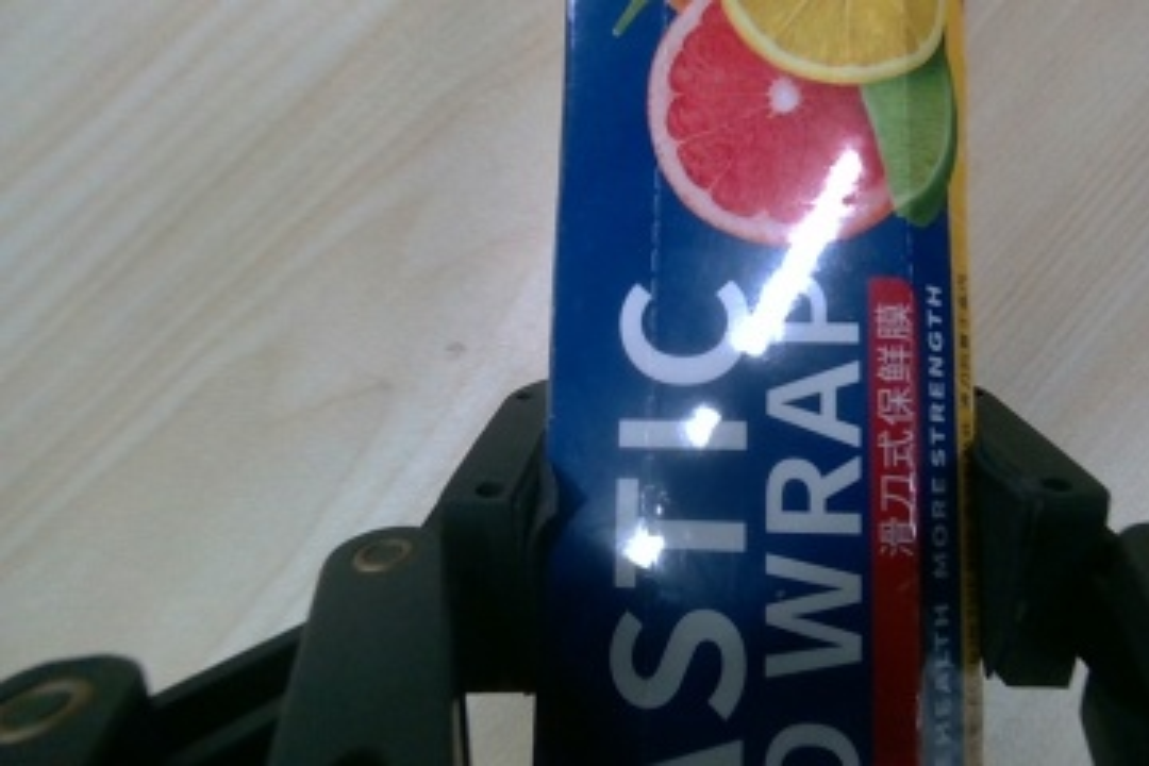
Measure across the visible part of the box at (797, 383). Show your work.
Real size ≈ 4.2 cm
Endpoints: (553, 383), (968, 383)
Apparent size = 968 - 553 = 415 px
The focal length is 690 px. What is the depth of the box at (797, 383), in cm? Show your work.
Distance from the camera = focal length × real size / apparent size = 690 × 4.2 / 415 = 7.0 cm
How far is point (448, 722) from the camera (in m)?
0.05
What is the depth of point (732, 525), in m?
0.07
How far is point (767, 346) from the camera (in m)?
0.07
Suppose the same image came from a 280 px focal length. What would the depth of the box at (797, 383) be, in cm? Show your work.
Distance from the camera = focal length × real size / apparent size = 280 × 4.2 / 415 = 2.8 cm
